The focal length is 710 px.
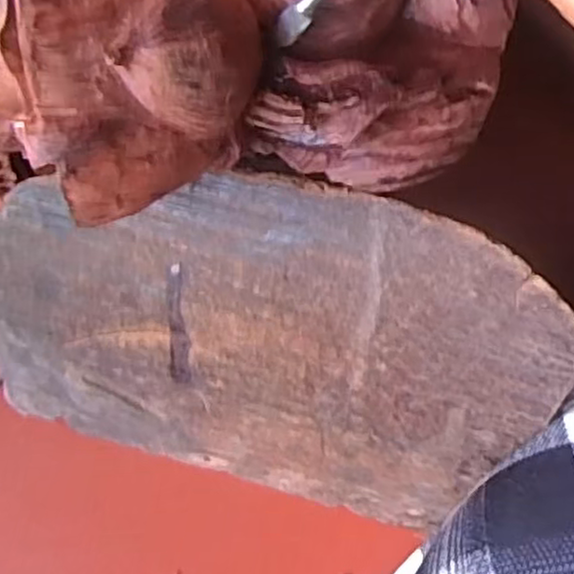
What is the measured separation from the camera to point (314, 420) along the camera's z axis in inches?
9.56

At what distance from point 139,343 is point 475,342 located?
0.367 ft

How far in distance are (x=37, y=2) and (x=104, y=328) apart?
5.14 inches

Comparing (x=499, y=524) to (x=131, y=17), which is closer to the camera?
(x=131, y=17)

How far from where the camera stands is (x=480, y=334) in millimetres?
206

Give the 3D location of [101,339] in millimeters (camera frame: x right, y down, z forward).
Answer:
(-64, 18, 247)

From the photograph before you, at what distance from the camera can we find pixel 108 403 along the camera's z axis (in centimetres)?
27.3

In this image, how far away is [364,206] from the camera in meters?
0.20

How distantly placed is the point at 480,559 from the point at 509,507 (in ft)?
0.06

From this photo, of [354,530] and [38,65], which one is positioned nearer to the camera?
[38,65]

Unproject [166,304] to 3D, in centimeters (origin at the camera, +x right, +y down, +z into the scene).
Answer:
(-3.9, 0.6, 23.1)

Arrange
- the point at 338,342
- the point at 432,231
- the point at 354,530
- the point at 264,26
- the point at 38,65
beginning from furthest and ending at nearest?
the point at 354,530
the point at 338,342
the point at 432,231
the point at 264,26
the point at 38,65

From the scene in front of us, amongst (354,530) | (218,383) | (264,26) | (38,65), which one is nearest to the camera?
(38,65)

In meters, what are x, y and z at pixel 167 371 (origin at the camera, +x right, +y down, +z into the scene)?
(-0.041, 0.029, 0.248)

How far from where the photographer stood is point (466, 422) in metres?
0.23

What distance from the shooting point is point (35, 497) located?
0.30m

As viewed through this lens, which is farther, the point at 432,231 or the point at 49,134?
the point at 432,231

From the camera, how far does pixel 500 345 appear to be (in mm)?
206

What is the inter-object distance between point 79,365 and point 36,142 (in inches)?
5.27

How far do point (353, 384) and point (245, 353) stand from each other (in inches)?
1.44

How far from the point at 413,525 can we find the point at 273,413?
8.0cm

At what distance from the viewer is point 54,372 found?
0.27 metres

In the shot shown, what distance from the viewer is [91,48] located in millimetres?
137
